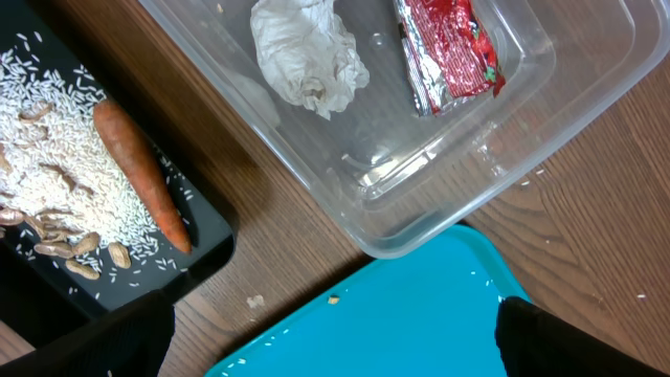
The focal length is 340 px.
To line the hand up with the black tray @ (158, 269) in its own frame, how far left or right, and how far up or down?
Left: 152 mm / down: 116 mm.
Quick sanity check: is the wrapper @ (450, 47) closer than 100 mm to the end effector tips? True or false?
False.
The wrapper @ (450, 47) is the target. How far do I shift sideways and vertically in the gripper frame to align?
Right: 74 mm / up: 59 mm.
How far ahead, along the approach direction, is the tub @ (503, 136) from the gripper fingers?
193 mm.
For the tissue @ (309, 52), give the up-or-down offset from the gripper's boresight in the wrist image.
Up: 56 mm.
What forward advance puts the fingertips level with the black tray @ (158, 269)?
159 mm.
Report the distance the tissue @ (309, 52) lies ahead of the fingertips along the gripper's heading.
158 mm.
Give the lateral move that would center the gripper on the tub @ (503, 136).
Right: 134 mm.
